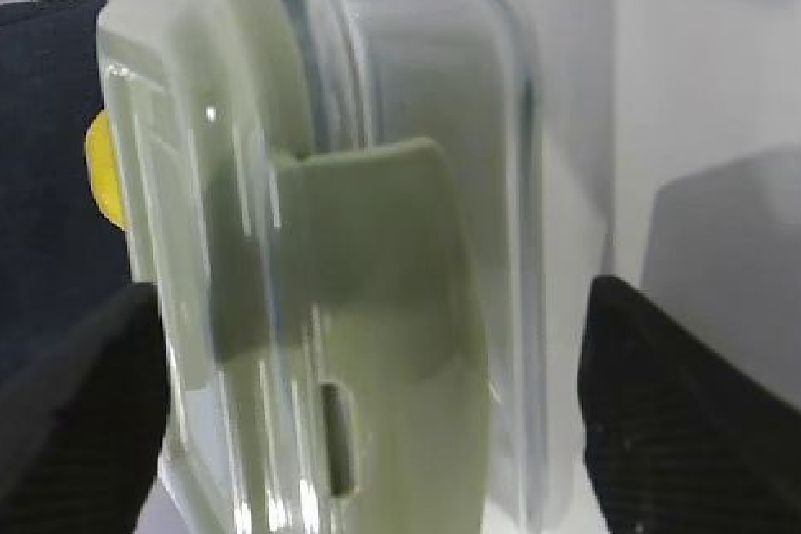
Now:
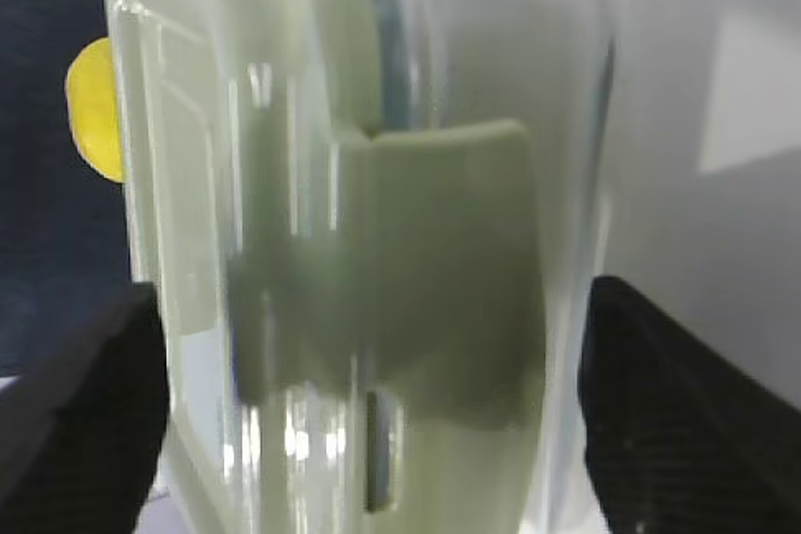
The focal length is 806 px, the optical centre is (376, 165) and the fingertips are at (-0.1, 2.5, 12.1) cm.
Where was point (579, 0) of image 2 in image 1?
[494, 36]
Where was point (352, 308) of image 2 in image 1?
[299, 312]
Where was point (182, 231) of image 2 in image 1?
[175, 270]
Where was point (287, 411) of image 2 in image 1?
[258, 411]
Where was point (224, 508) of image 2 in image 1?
[222, 512]
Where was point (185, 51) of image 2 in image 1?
[160, 100]
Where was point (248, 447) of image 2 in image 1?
[232, 449]
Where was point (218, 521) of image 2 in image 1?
[218, 526]
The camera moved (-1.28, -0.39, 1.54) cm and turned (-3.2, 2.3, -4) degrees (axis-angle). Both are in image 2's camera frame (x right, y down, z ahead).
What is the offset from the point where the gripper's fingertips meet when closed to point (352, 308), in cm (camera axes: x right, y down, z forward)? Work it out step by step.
Match in image 1: (299, 312)
Lens distortion: small
Corrected for the turn = (299, 312) rotated by (3.2, -2.3, 4) degrees = (259, 260)
Shift in x = 259 − 352 = -93 px
Pixels from centre = 259 − 376 = -117 px
Depth = (focal length × move right − pixels from centre × move ahead) / shift = (806 × (-1.28) − (-117) × 1.54) / (-93) = (-1031.68 − (-180.18)) / (-93) = -851.5 / (-93) = 9.2 cm
Right of the camera = (x − centre x) × depth / focal length = (352 − 376) × 9.2 / 806 = -0.3 cm
Down from the camera = (y − centre y) × depth / focal length = (308 − 165) × 9.2 / 806 = 1.6 cm
Offset = (right, down, depth) − fingertips = (-0.3, 1.6, 9.2) − (-0.1, 2.5, 12.1) = (-0.2, -0.9, -2.9) cm
Between the fingers? no
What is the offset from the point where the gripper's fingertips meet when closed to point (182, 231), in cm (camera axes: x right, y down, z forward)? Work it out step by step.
Match in image 1: (175, 270)
Lens distortion: small
Corrected for the turn = (175, 270) rotated by (3.2, -2.3, 4) degrees = (136, 210)
Shift in x = 136 − 182 = -46 px
Pixels from centre = 136 − 376 = -240 px
Depth = (focal length × move right − pixels from centre × move ahead) / shift = (806 × (-1.28) − (-240) × 1.54) / (-46) = (-1031.68 − (-369.6)) / (-46) = -662.08 / (-46) = 14.4 cm
Right of the camera = (x − centre x) × depth / focal length = (182 − 376) × 14.4 / 806 = -3.5 cm
Down from the camera = (y − centre y) × depth / focal length = (231 − 165) × 14.4 / 806 = 1.2 cm
Offset = (right, down, depth) − fingertips = (-3.5, 1.2, 14.4) − (-0.1, 2.5, 12.1) = (-3.4, -1.3, 2.3) cm
Between the fingers? no
